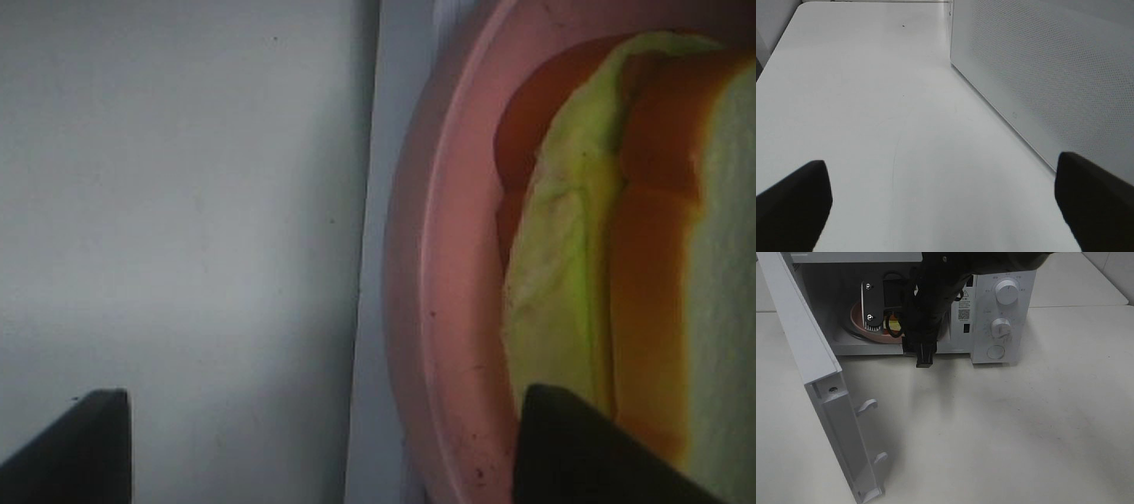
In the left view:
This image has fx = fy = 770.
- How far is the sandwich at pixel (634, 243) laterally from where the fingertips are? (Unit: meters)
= right 0.086
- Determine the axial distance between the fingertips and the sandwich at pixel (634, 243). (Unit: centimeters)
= 9.5
